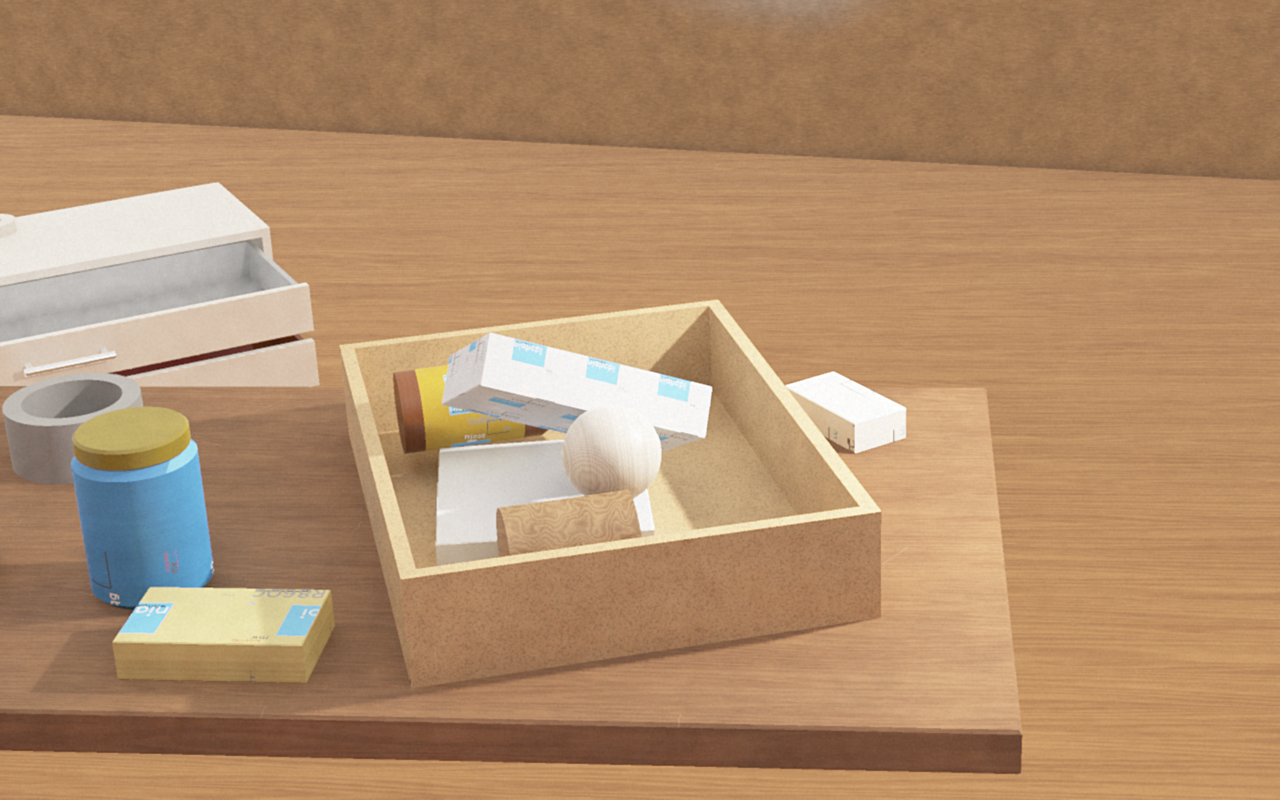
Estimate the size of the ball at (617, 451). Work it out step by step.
Actual span ≈ 6.5 cm
Endpoints: (562, 448), (660, 454)
Apparent span = √((660 - 562)² + (454 - 448)²) = 98 px
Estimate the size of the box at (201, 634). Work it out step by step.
Actual span ≈ 12.9 cm
Endpoints: (118, 633), (329, 636)
Apparent span = √((329 - 118)² + (636 - 633)²) = 211 px
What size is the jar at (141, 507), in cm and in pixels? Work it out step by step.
Actual span ≈ 12.0 cm
Endpoints: (126, 408), (154, 586)
Apparent span = √((154 - 126)² + (586 - 408)²) = 180 px
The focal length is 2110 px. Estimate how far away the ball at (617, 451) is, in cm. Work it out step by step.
Distance from the camera = focal length × actual span / apparent span = 2110 × 6.5 / 98 = 139.9 cm
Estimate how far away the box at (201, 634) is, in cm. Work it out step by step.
Distance from the camera = focal length × actual span / apparent span = 2110 × 12.9 / 211 = 129.0 cm
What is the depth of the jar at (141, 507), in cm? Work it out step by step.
Distance from the camera = focal length × actual span / apparent span = 2110 × 12.0 / 180 = 140.7 cm
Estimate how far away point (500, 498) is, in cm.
147.2
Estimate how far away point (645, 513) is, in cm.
144.0
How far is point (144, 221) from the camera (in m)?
3.34
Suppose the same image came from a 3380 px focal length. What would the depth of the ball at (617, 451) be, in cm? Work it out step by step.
Distance from the camera = focal length × actual span / apparent span = 3380 × 6.5 / 98 = 224.2 cm
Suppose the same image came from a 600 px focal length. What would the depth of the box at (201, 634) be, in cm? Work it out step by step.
Distance from the camera = focal length × actual span / apparent span = 600 × 12.9 / 211 = 36.7 cm
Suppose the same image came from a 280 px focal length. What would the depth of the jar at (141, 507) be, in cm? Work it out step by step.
Distance from the camera = focal length × actual span / apparent span = 280 × 12.0 / 180 = 18.7 cm
